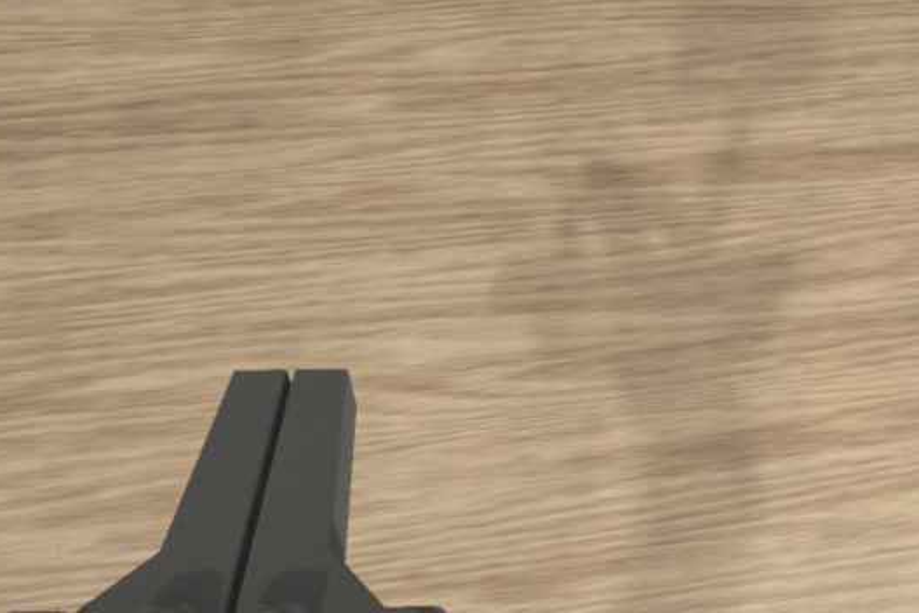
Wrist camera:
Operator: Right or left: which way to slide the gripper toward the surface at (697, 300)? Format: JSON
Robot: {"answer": "right"}
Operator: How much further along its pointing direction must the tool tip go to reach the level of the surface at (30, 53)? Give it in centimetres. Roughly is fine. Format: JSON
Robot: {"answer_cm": 33}
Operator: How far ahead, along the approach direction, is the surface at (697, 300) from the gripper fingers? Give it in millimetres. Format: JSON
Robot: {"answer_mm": 229}
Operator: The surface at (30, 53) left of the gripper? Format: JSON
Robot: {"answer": true}
